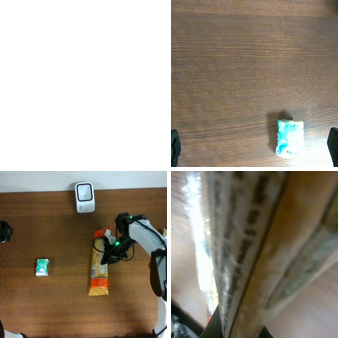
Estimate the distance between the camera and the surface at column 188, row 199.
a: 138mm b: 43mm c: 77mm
a
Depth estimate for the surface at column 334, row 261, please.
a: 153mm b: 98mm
b
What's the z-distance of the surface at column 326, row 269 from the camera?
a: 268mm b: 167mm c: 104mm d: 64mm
c
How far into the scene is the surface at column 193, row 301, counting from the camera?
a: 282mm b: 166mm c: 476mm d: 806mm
a
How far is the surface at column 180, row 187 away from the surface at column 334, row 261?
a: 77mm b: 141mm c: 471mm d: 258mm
b
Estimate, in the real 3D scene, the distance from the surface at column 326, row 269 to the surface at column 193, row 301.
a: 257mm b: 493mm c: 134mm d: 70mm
a
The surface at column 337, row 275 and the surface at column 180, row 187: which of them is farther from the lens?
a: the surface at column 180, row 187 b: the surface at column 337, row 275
a
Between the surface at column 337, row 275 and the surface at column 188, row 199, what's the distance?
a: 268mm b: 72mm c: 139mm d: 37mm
c
